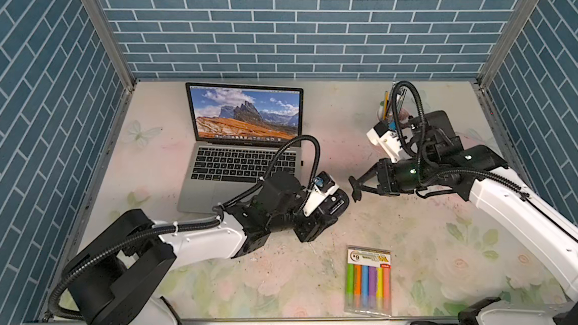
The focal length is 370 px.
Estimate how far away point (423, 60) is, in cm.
122.0
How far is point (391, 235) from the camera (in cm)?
91.0
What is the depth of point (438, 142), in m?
0.624
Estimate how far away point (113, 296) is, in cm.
44.0
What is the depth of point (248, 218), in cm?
68.9
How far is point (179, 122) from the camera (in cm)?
112.5
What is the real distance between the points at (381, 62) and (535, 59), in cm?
42.7
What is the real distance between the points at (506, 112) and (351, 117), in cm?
49.1
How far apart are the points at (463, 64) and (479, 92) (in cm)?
11.2
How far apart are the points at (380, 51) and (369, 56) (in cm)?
3.7
